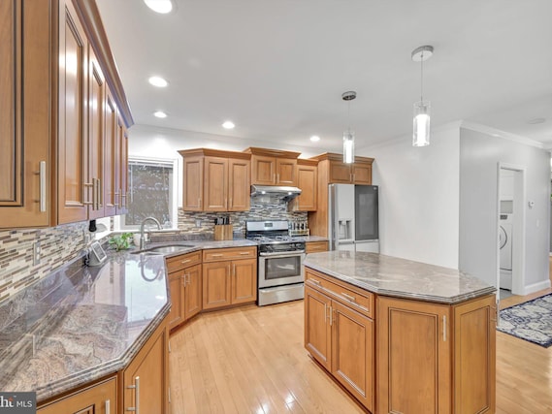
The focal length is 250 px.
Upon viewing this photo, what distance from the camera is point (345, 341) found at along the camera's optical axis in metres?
1.79

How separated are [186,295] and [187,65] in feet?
7.76

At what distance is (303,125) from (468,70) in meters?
1.90

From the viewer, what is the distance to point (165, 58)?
1.96 m

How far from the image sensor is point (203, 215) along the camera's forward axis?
386 centimetres

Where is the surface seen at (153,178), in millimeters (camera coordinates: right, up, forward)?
(-1778, 410, 3699)

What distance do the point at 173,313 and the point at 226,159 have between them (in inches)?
83.4

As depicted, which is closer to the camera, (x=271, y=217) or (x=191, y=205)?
(x=191, y=205)

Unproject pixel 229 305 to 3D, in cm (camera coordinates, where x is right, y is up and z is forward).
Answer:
(-62, -134, 341)

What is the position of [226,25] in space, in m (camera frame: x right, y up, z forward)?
(-0.31, 1.16, 1.61)

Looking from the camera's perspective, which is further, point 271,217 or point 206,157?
point 271,217

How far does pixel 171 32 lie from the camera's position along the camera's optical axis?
5.47ft

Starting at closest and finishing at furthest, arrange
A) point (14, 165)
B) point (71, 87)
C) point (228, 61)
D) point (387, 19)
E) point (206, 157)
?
point (14, 165) < point (71, 87) < point (387, 19) < point (228, 61) < point (206, 157)

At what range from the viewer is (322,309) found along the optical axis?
2.02m

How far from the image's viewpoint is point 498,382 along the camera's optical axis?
78.5 inches

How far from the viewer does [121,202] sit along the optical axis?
2.23 metres

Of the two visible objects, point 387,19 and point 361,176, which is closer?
point 387,19

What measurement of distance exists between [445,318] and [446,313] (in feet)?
0.09

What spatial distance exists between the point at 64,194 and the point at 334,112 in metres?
2.79

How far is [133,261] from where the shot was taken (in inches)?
92.2

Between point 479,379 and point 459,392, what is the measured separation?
0.69 ft

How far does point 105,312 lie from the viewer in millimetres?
1212

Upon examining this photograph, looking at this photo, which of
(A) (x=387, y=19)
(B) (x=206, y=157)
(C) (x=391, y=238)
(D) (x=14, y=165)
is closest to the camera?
(D) (x=14, y=165)
